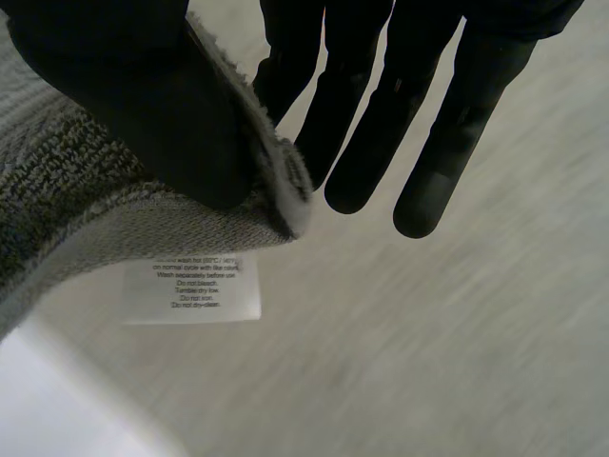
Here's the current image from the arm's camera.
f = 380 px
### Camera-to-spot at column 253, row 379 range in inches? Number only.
23

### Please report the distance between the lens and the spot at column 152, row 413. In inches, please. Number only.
22

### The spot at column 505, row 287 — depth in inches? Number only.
25

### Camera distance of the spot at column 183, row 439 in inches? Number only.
23

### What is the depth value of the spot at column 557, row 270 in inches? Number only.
26

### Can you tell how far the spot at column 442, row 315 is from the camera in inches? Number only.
25

